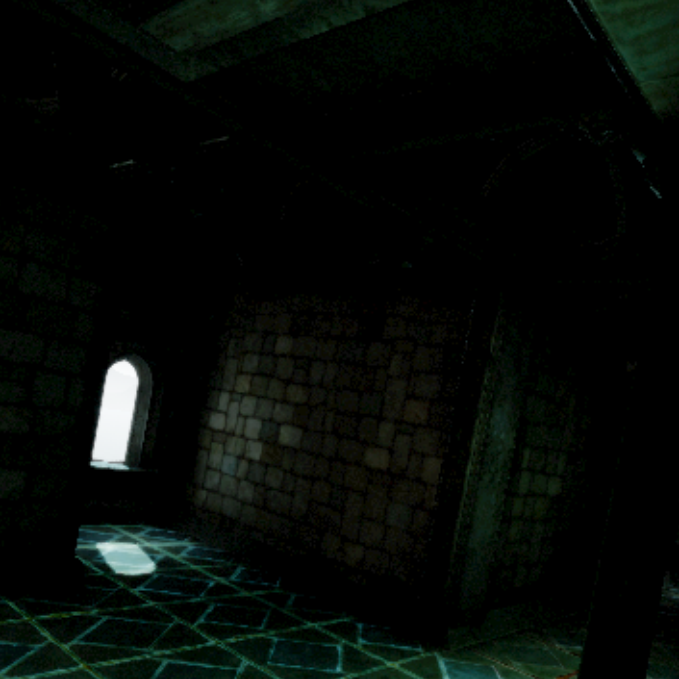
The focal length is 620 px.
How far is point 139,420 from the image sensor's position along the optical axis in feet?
36.8

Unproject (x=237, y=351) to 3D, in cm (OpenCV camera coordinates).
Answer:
(-168, 30, 1131)

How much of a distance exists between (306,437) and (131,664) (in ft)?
15.1

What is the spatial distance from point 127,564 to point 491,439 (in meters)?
5.11

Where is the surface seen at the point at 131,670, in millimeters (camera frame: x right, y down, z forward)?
(-1753, 2842, 5222)

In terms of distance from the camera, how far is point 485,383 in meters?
7.26

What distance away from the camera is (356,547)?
8.29 metres

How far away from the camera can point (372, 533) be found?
321 inches

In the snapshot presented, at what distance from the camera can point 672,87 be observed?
259 centimetres

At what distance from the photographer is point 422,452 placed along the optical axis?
785 cm

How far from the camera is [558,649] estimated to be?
7.01 meters

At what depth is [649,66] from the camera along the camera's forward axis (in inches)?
99.1

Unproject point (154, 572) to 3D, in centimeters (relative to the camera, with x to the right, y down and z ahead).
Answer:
(-238, 310, 821)

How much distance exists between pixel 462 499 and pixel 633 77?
539 centimetres

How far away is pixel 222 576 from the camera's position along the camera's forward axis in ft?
27.7
